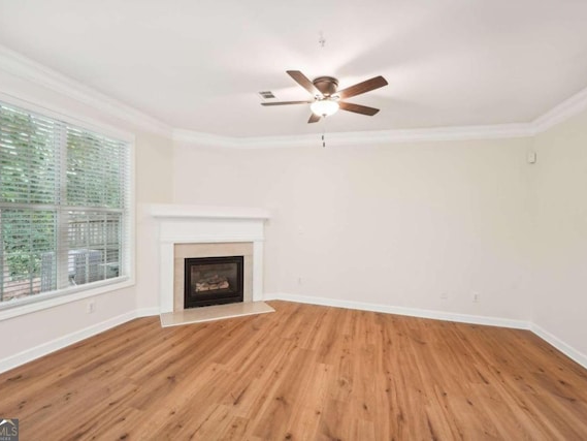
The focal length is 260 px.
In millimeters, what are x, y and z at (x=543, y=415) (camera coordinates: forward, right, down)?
(1975, 1789, 1403)

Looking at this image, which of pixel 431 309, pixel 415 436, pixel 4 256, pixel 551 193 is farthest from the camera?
pixel 431 309

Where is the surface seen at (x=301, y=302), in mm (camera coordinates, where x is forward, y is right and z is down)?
(4298, 123, 1329)

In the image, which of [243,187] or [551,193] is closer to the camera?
[551,193]

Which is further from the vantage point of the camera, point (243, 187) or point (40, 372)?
point (243, 187)

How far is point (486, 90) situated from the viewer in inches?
105

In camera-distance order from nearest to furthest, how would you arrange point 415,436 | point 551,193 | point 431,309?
point 415,436
point 551,193
point 431,309

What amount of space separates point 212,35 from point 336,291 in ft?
11.8

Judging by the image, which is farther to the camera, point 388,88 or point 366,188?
point 366,188

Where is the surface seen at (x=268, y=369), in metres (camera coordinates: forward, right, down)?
(2.40, -0.23, 1.36)

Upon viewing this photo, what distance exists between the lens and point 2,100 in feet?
6.92

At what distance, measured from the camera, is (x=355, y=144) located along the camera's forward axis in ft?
13.4

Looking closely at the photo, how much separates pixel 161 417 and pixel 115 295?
6.35 ft

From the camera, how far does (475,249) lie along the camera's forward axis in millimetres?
3682

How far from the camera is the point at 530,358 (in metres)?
2.78

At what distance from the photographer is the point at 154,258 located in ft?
11.7

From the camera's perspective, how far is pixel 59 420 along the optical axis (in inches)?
66.1

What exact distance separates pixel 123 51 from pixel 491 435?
12.6 ft

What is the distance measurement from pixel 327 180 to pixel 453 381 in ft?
9.47

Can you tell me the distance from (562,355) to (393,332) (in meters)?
1.63

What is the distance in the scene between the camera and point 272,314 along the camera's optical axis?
12.3 ft

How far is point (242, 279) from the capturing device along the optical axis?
13.7ft

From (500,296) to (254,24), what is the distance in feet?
13.9
